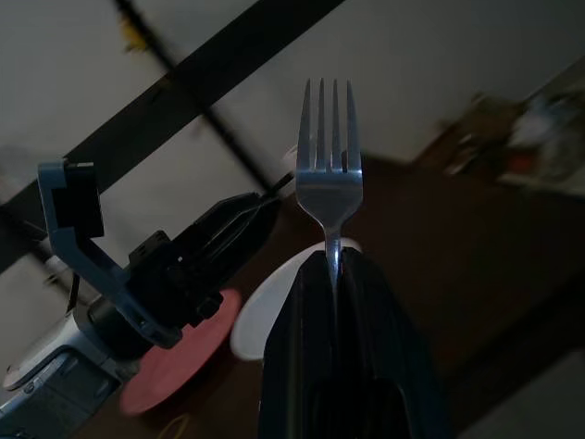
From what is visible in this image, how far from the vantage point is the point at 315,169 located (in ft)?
0.43

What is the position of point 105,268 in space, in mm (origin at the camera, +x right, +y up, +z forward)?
(-103, -27, 210)

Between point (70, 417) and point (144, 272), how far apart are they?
0.10 m

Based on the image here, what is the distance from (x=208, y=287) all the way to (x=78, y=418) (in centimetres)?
10.7

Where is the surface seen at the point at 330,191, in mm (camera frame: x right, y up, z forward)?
(13, 9, 125)

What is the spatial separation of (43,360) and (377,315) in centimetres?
22.1

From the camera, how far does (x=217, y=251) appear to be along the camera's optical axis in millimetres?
229

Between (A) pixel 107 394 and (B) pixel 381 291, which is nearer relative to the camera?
(B) pixel 381 291

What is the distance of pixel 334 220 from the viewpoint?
12.1cm

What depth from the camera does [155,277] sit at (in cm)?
21.1

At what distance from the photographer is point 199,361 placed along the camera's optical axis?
0.52 meters

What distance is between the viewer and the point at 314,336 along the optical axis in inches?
2.81

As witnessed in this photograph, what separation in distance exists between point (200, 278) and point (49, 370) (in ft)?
0.33

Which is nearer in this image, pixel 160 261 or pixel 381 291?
pixel 381 291

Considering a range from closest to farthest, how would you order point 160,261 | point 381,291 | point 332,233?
1. point 381,291
2. point 332,233
3. point 160,261

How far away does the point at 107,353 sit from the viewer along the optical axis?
0.727ft

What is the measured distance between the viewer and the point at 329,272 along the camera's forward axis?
0.09 meters

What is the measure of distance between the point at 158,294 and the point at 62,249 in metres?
0.06

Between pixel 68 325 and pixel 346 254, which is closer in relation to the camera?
pixel 346 254

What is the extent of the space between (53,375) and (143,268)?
81 millimetres

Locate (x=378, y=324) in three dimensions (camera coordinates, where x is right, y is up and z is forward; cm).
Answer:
(1.6, -2.0, 7.2)

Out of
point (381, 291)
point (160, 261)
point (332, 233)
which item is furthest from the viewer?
point (160, 261)

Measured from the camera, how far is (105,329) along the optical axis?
0.22 meters
